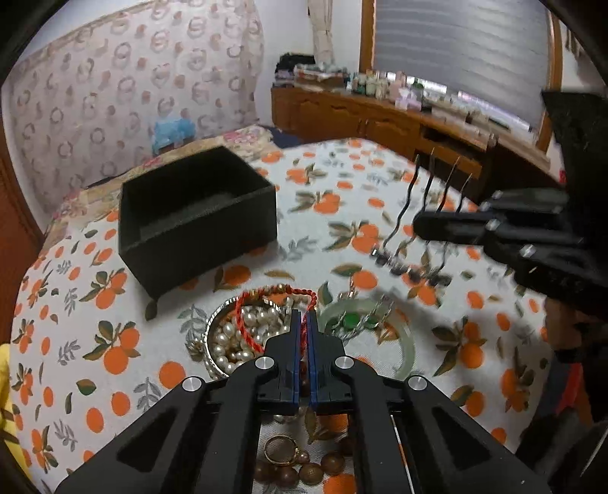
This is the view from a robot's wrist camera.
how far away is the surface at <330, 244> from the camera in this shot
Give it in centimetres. 21.6
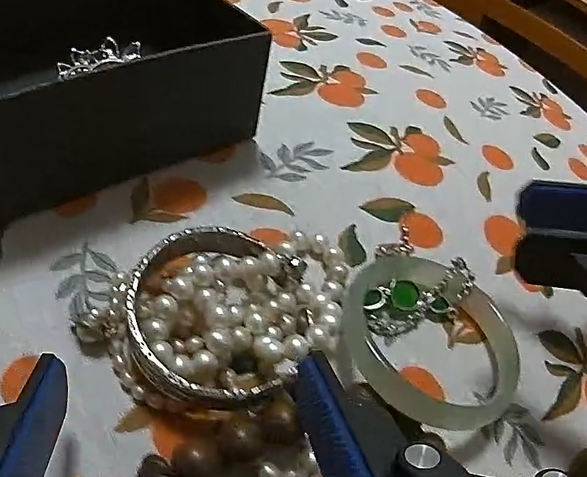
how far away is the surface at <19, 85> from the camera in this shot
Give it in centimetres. 22.9
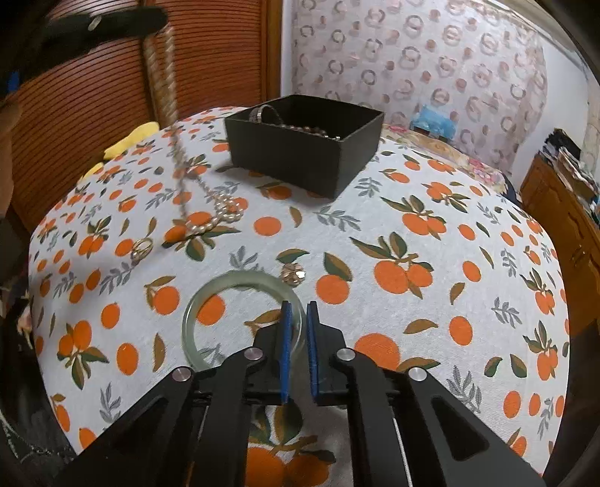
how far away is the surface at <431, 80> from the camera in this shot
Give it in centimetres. 124.7
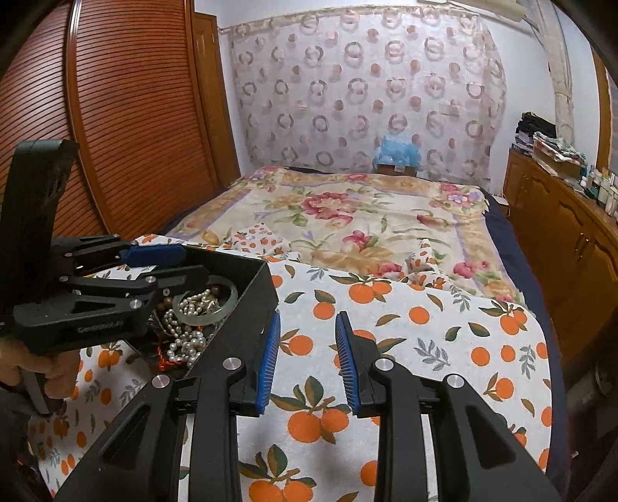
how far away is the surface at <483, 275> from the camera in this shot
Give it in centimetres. 59.4
